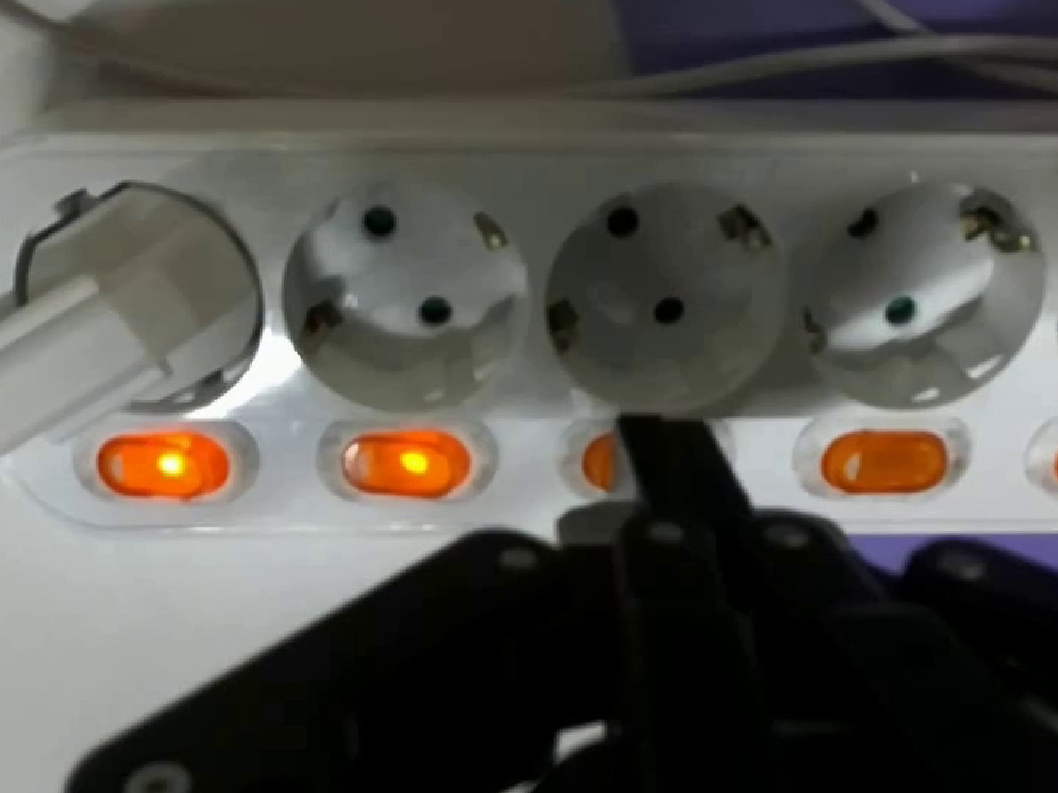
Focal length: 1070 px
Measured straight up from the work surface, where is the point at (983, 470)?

around 3.7cm

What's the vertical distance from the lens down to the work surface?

around 20.2cm

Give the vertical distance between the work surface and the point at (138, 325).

around 5.8cm

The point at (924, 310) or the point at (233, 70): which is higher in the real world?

the point at (924, 310)

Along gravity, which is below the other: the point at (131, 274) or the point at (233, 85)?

the point at (233, 85)

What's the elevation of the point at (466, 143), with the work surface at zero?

around 3.9cm

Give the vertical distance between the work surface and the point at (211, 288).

around 4.8cm

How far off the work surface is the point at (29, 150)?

around 4.0cm

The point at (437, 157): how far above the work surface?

around 4.0cm

